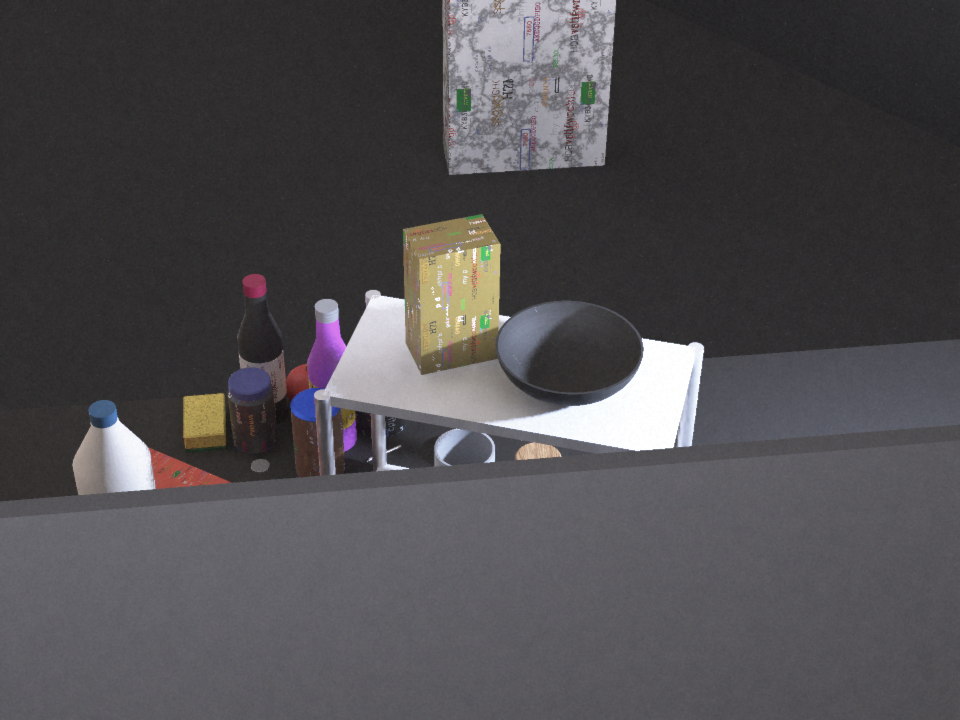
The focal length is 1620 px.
I want to know how far the bowl at (569, 352) is from the camera. Tell me briefly.
=> The camera is 6.2 feet from the bowl at (569, 352).
What distance separates the jar at (252, 410) from the camera? Tell me briefly.
=> 7.1 feet or so.
Who is nearer to the camera, the sponge at (205, 423) or the box at (451, 293)? Tell me briefly.
=> The box is the nearer one.
Compared with point (747, 75), is point (772, 235) farther from the camera? Yes or no?
=> No
Which one is more in the foreground, point (297, 355) or point (403, 423)? Tell me briefly.
=> Point (403, 423) sits closer.
Of point (322, 465) and point (432, 215), which has the smaller depth? Tell me briefly.
=> Point (322, 465), by the look of it.
